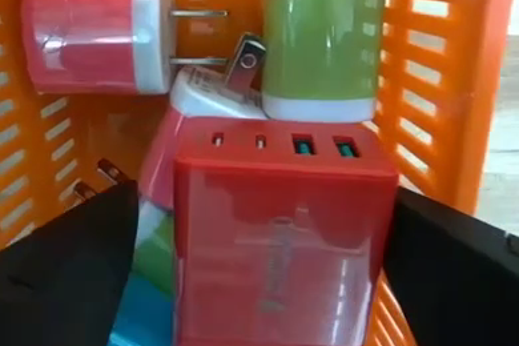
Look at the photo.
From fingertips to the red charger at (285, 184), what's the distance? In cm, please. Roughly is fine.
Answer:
3 cm
